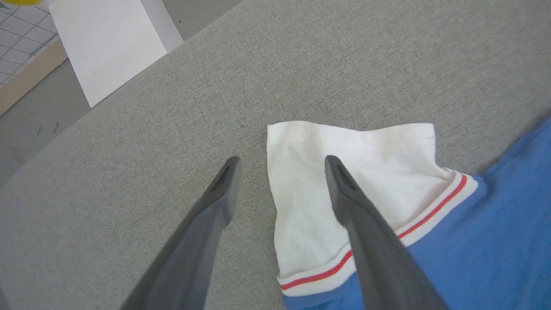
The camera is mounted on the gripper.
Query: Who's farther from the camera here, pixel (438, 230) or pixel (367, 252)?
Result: Pixel (438, 230).
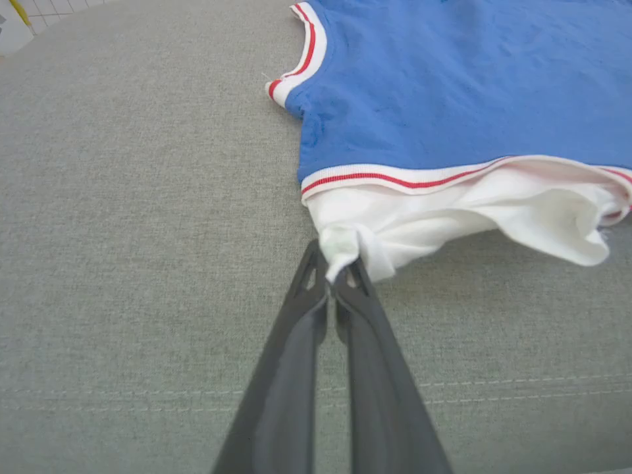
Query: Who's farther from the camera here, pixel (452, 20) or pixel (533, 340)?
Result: Pixel (452, 20).
